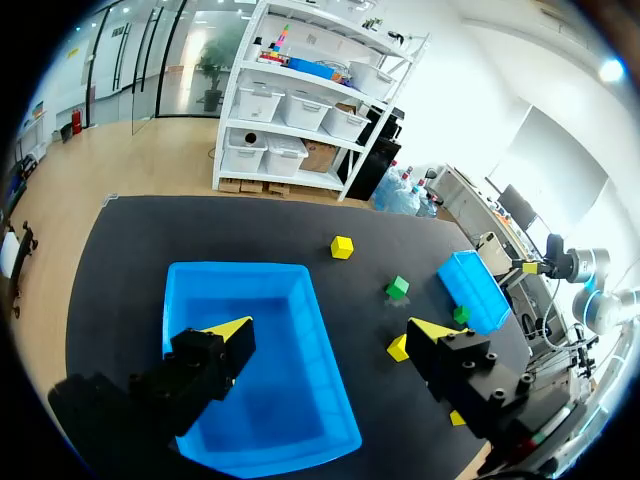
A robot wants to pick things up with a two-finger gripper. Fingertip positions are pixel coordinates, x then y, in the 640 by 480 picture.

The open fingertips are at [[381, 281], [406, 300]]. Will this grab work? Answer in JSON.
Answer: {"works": true}

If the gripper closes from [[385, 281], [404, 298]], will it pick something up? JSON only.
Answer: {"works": true}

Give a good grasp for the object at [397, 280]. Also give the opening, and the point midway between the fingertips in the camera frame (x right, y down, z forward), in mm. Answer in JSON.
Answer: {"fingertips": [[384, 282], [404, 298]], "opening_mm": 54, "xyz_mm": [126, 89, 387]}

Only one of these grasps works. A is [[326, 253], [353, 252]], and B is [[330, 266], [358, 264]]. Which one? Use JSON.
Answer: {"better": "A", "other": "misses"}

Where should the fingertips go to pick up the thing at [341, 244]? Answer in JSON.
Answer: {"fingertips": [[334, 236], [346, 266]]}

